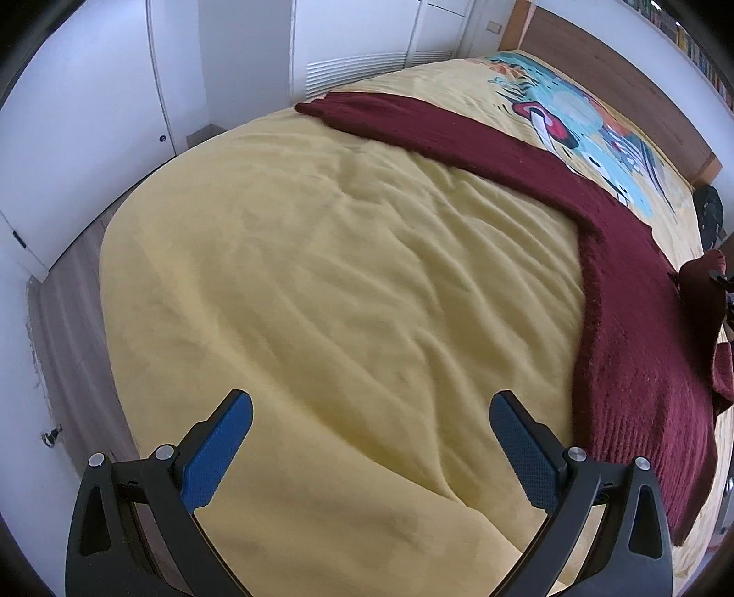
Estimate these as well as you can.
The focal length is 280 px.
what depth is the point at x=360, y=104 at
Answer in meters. Looks like 0.319 meters.
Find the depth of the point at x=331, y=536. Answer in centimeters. About 11.4 centimeters.
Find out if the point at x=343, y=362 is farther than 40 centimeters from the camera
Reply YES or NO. NO
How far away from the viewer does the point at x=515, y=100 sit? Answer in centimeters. Around 47.0 centimeters.
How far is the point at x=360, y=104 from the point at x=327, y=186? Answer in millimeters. It's about 186 millimeters.
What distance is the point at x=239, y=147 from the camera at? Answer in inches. Approximately 10.8 inches.
